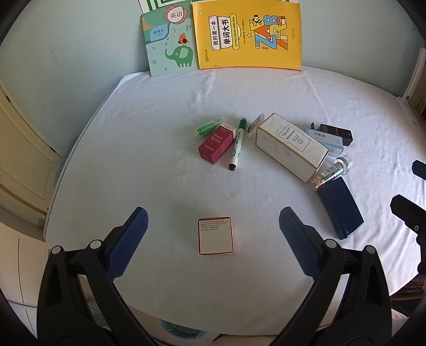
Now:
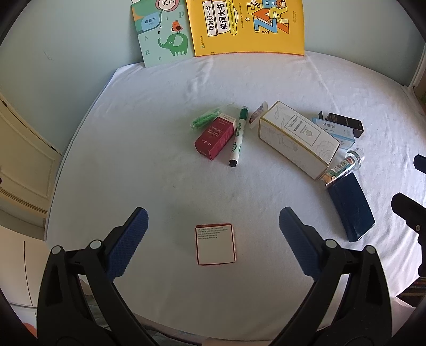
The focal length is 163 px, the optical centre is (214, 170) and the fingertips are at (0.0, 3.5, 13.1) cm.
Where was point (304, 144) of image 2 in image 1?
[295, 151]
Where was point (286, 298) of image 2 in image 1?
[284, 292]
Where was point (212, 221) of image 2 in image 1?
[213, 215]
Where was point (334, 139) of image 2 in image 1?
[323, 146]
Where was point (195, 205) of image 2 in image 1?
[197, 202]
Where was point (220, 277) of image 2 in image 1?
[219, 268]
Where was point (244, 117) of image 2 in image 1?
[243, 127]
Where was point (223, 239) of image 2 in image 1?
[223, 231]
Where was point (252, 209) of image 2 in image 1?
[249, 207]
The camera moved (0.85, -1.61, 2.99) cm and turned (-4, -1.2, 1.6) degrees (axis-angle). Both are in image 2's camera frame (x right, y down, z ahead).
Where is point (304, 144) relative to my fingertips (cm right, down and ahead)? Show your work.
Same point in image 1: (295, 151)
Lens distortion: too large to triangulate
Depth ≈ 20.6 cm
Right of the camera ≈ 12.8 cm
Down from the camera ≈ -3.6 cm
Offset = (right, down, depth) − fingertips = (12.8, -3.6, 20.6) − (0.0, 3.5, 13.1) = (12.8, -7.1, 7.5) cm
Would closing now pinch that exact spot? no
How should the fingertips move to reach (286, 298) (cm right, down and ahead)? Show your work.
Same point in image 1: (284, 292)
Lens distortion: too large to triangulate
Depth ≈ 17.4 cm
Right of the camera ≈ 11.0 cm
Down from the camera ≈ 19.7 cm
Offset = (right, down, depth) − fingertips = (11.0, 19.7, 17.4) − (0.0, 3.5, 13.1) = (11.0, 16.2, 4.3) cm
Would closing now pinch that exact spot? no
